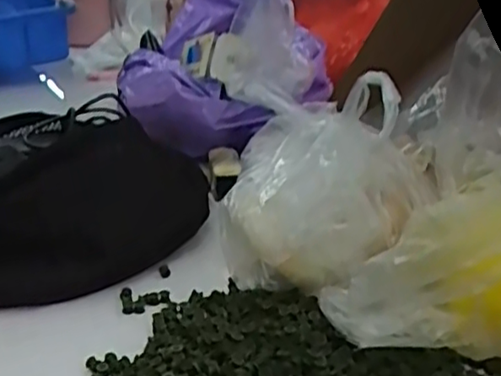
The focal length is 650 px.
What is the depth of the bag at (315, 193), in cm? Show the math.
Edge pixels: (263, 87), (265, 288)
True span ≈ 14.1 cm
Span in the image = √((265 − 263)² + (288 − 87)²) = 201 px
Depth = focal length × true span ÷ span in the image = 650 × 14.1 ÷ 201 = 45.6 cm
